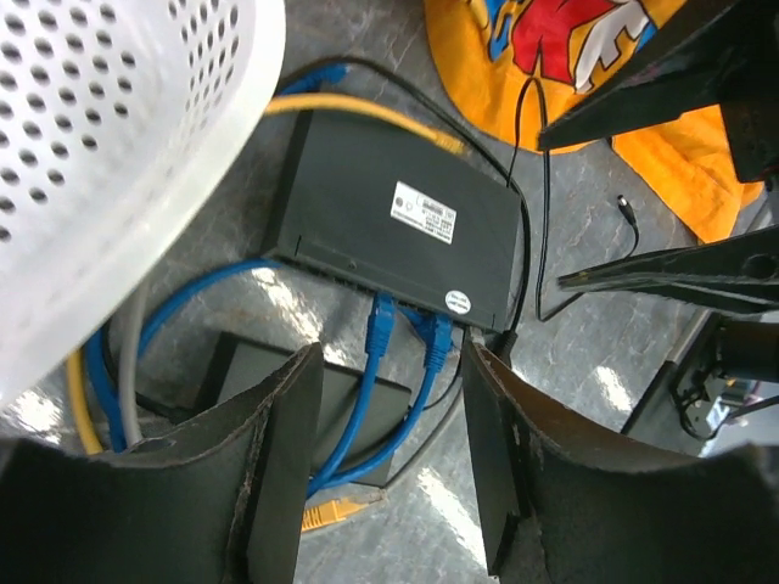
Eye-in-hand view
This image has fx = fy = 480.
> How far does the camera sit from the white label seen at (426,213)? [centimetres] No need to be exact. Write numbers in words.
Twenty-eight centimetres
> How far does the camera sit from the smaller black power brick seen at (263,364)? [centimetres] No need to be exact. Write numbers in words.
Twenty-three centimetres
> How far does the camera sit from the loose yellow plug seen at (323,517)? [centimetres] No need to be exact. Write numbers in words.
Twenty-one centimetres
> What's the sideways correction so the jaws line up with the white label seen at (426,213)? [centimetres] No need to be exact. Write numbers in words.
Two centimetres right
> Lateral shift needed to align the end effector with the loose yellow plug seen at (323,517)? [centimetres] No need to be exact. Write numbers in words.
Three centimetres left
